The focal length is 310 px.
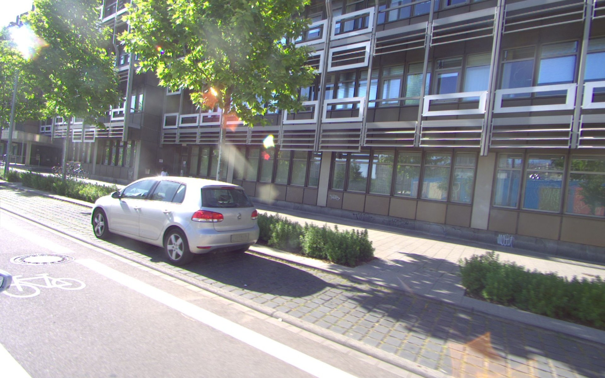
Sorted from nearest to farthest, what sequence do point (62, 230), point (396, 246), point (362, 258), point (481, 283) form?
point (481, 283)
point (362, 258)
point (62, 230)
point (396, 246)

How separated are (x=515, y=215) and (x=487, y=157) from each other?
237 cm

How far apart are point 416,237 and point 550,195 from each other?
29.1 feet

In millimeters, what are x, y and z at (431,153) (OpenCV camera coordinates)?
(5669, -1890, 13766)

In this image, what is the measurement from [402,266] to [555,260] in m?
6.58

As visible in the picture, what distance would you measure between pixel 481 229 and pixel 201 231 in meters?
11.4

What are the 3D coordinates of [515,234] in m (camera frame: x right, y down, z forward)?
(8.01, 1.33, 11.73)

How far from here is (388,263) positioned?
7.22 m

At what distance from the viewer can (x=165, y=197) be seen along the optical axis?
6.06 meters

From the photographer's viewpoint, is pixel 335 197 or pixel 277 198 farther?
pixel 277 198

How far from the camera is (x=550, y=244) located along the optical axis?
36.7ft

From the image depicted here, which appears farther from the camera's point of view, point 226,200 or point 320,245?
point 320,245

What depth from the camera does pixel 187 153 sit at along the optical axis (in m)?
24.6

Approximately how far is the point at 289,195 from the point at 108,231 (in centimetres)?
1190

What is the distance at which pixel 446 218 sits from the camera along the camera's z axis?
1320 cm

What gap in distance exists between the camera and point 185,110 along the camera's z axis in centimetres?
2474

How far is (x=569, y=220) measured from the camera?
10871mm

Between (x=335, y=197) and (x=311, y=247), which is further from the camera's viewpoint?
(x=335, y=197)

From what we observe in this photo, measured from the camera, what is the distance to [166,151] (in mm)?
24839

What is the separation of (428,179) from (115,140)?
79.6 ft

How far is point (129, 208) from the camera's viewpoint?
242 inches

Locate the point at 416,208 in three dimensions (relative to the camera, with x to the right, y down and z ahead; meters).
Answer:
(5.02, 0.45, 13.91)

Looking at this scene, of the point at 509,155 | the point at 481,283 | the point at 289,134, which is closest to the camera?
the point at 481,283
